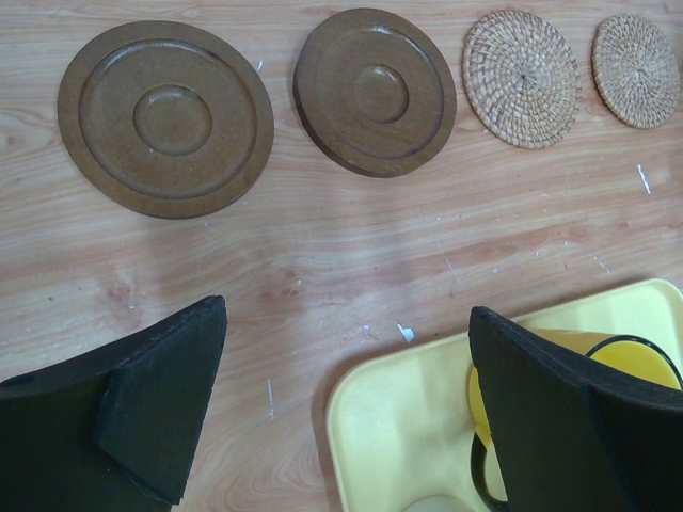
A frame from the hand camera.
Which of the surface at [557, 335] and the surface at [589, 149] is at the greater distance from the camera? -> the surface at [589, 149]
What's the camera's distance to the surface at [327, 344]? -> 25.3 cm
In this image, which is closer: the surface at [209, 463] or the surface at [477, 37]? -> the surface at [209, 463]
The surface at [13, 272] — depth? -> 20.6 cm
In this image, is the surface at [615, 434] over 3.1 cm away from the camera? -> yes
